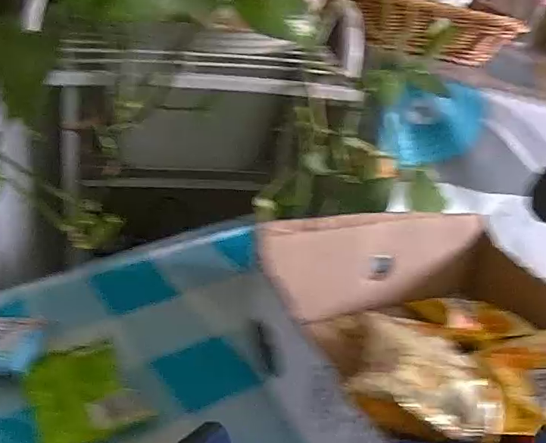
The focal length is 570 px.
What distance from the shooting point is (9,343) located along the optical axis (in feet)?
1.06

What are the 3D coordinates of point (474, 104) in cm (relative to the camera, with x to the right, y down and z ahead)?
(17.5, -10.8, 47.5)

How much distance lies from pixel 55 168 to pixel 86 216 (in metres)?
0.29

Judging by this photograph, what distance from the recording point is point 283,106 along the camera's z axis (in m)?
0.63

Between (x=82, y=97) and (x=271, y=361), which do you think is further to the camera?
(x=82, y=97)

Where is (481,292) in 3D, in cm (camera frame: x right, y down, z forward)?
(16.0, 5.3, 41.2)

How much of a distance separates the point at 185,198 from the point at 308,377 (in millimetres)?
610

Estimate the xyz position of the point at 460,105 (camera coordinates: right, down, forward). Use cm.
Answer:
(16.1, -10.6, 47.3)

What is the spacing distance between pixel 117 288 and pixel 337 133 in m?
0.20

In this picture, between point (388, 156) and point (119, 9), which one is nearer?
point (119, 9)

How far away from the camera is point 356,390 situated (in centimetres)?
23.5

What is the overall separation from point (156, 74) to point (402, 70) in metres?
0.21

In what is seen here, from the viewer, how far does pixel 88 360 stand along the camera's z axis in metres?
0.32

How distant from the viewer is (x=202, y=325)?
388mm

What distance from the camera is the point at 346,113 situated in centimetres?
43.6

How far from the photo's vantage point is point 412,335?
11.13 inches

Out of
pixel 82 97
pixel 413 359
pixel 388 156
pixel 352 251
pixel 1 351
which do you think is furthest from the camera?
pixel 82 97

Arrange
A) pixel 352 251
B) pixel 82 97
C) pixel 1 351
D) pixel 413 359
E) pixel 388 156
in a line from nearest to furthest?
pixel 413 359 < pixel 1 351 < pixel 352 251 < pixel 388 156 < pixel 82 97

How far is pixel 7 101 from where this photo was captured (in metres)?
0.30

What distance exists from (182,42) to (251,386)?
21.3 centimetres

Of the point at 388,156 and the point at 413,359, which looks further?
the point at 388,156

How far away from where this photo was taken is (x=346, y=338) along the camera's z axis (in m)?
0.35

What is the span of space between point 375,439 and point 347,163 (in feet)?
0.87
